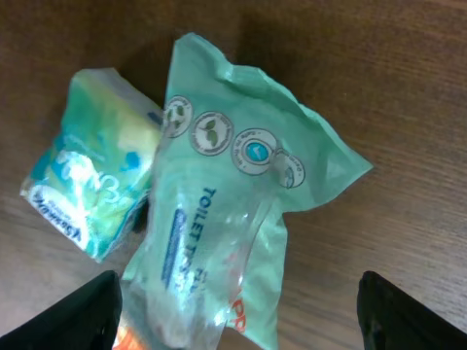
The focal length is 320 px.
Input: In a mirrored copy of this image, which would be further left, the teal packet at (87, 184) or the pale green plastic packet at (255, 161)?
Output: the pale green plastic packet
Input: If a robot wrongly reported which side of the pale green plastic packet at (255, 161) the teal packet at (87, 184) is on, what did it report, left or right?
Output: right
